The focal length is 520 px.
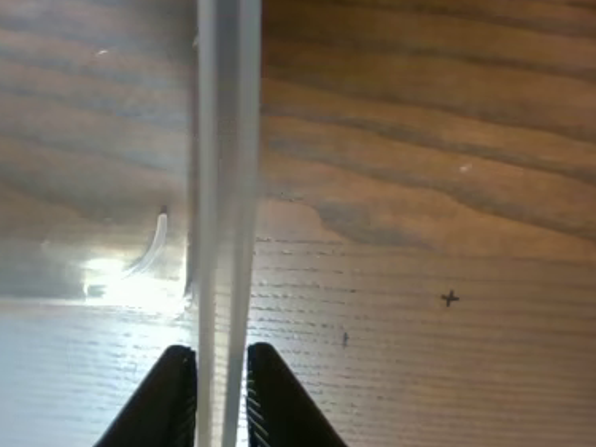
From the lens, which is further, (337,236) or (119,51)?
(337,236)

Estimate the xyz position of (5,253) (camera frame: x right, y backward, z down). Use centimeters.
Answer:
(-10.0, -16.4, 1.1)

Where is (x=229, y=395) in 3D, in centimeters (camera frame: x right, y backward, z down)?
(-2.6, -19.3, 6.4)

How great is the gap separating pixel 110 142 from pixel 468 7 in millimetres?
118

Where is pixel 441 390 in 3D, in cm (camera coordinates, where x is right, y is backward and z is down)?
(5.0, -19.9, 6.0)

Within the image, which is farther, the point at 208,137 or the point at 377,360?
the point at 377,360

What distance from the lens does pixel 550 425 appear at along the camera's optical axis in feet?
0.683

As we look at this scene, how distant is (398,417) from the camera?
20.0cm

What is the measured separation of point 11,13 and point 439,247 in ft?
0.515

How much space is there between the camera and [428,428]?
20.3 cm

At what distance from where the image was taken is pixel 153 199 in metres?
0.166

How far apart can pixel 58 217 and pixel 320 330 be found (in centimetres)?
9.9

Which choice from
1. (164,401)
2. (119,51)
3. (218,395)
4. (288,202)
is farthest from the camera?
(218,395)

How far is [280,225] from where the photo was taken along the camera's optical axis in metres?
0.174

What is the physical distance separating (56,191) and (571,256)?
173mm

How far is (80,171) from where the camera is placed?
0.524 feet

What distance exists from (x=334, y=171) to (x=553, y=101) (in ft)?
0.232

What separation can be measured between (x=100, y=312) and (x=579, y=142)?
16.7 centimetres

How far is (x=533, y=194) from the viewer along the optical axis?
0.182m

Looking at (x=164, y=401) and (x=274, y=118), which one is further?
(x=274, y=118)

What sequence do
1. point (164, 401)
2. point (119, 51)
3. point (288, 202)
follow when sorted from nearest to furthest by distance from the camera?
point (164, 401)
point (119, 51)
point (288, 202)

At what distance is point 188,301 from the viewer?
0.178 m

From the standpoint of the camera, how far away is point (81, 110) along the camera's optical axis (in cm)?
15.4
